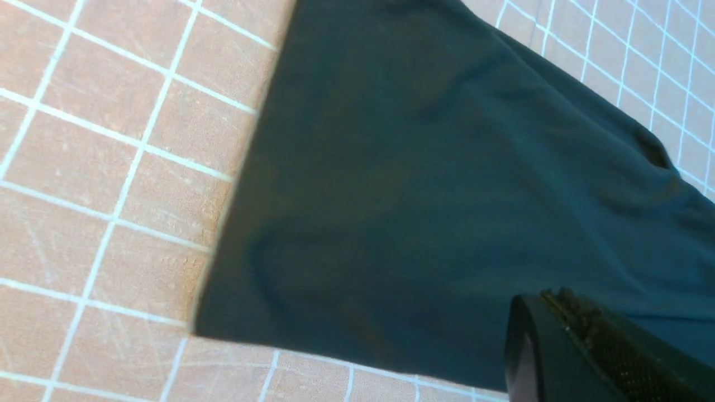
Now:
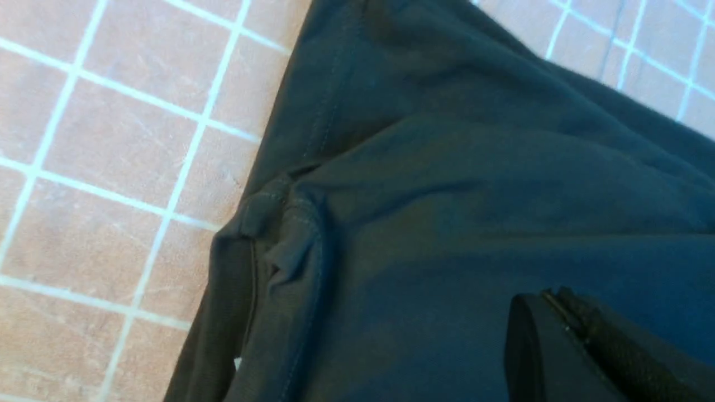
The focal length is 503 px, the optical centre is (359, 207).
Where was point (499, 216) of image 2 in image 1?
[475, 128]
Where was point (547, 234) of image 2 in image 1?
[506, 143]
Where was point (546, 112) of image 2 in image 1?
[499, 64]
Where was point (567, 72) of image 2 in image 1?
[510, 41]
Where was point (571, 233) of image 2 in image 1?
[522, 143]
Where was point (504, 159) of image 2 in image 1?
[476, 89]
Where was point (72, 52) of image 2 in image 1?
out of view
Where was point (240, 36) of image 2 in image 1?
out of view
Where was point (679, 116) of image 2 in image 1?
[581, 81]
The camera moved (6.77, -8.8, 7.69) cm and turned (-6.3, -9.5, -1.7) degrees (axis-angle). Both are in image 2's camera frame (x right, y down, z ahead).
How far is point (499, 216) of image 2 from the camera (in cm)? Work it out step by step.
Match in image 1: (475, 128)
Lens distortion: small
With the camera's turn undone = (475, 128) rotated by (6.3, 9.5, 1.7) degrees = (575, 69)
Disparity in y = 69 − 216 = -147 px
Pixels from centre = 69 − 207 = -138 px
Depth = (focal length × move down − pixels from centre × move ahead) ÷ disparity = (503 × (-8.8) − (-138) × 7.69) ÷ (-147) = (-4426.4 − (-1061.22)) ÷ (-147) = -3365.18 ÷ (-147) = 22.9 cm
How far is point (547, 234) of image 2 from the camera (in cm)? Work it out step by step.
Match in image 1: (506, 143)
Lens distortion: small
With the camera's turn undone = (506, 143) rotated by (6.3, 9.5, 1.7) degrees = (609, 85)
Disparity in y = 85 − 234 = -149 px
Pixels from centre = 85 − 207 = -122 px
Depth = (focal length × move down − pixels from centre × move ahead) ÷ disparity = (503 × (-8.8) − (-122) × 7.69) ÷ (-149) = (-4426.4 − (-938.18)) ÷ (-149) = -3488.22 ÷ (-149) = 23.4 cm
